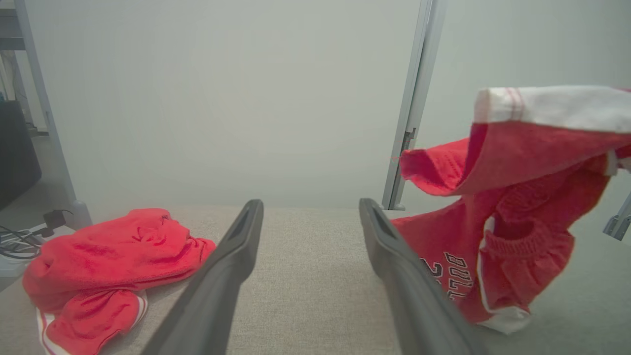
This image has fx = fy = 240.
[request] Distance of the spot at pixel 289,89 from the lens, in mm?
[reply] 638 mm or so.
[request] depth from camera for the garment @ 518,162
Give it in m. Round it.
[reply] It's roughly 0.13 m from the lens.
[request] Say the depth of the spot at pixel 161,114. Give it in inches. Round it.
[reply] It's about 24 in away.
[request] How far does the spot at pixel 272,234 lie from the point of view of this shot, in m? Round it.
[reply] The camera is 0.38 m from the spot at pixel 272,234.
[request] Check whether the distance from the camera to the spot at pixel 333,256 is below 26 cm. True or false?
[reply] false
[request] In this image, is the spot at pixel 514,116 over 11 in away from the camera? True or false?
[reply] false
